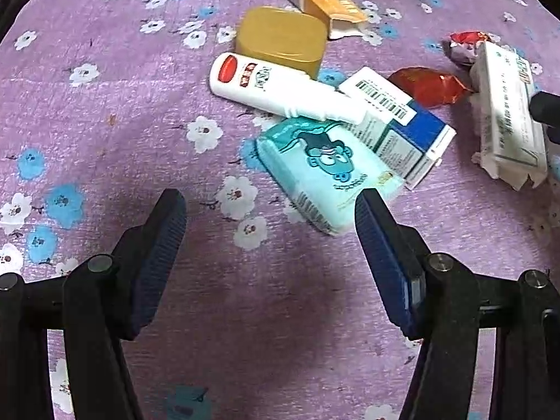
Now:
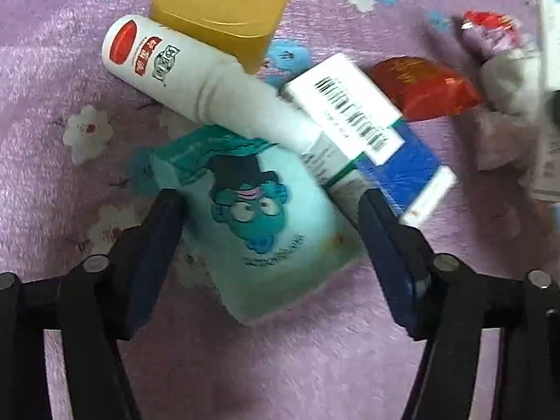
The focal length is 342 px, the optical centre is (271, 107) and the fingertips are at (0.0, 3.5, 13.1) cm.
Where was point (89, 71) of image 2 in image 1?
[197, 94]
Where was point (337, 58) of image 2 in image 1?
[365, 69]
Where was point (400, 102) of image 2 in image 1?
[411, 93]
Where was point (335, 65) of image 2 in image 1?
[365, 73]
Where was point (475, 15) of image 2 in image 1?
[458, 36]
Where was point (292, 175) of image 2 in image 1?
[351, 141]
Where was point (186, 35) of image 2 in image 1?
[269, 62]
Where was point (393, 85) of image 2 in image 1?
[404, 83]
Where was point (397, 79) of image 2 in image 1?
[406, 79]
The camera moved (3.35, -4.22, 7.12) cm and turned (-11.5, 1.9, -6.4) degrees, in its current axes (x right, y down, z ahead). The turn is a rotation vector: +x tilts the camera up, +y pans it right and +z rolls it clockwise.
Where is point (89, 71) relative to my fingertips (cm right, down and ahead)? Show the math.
Same point in image 1: (197, 94)
Lens distortion: too large to triangulate
Estimated depth ≈ 15.0 cm
Right of the camera ≈ -8.9 cm
Down from the camera ≈ -1.8 cm
Offset = (right, down, depth) − fingertips = (-8.9, -1.8, 15.0) − (0.0, 3.5, 13.1) = (-8.9, -5.3, 1.9) cm
Would closing now pinch that exact spot? no
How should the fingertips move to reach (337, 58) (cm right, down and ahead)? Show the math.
Same point in image 1: (365, 69)
Lens distortion: small
Corrected for the turn = (365, 69) rotated by (11.5, -1.9, 6.4) degrees = (364, 8)
Disparity in y = 8 − 58 = -50 px
Pixels from centre = 8 − 107 = -99 px
Depth = (focal length × move down − pixels from centre × move ahead) ÷ disparity = (342 × (-4.22) − (-99) × 7.12) ÷ (-50) = (-1443.24 − (-704.88)) ÷ (-50) = -738.36 ÷ (-50) = 14.8 cm
Right of the camera = (x − centre x) × depth ÷ focal length = (337 − 271) × 14.8 ÷ 342 = 2.9 cm
Down from the camera = (y − centre y) × depth ÷ focal length = (58 − 107) × 14.8 ÷ 342 = -2.1 cm
Offset = (right, down, depth) − fingertips = (2.9, -2.1, 14.8) − (0.0, 3.5, 13.1) = (2.9, -5.6, 1.7) cm
Would closing now pinch that exact spot? no
